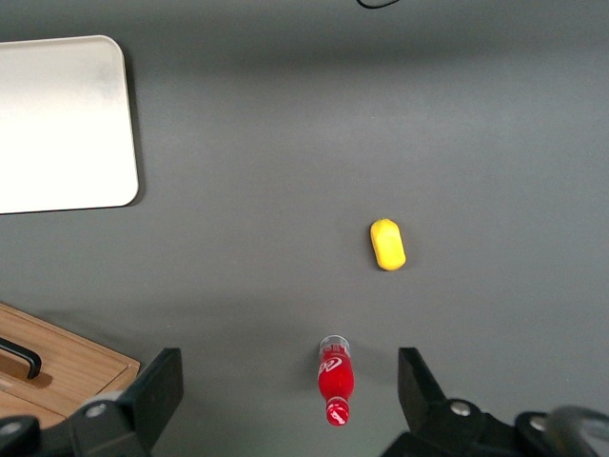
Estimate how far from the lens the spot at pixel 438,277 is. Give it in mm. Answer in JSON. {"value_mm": 609}
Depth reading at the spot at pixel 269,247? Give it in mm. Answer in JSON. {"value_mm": 611}
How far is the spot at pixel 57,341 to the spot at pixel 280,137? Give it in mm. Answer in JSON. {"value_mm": 500}
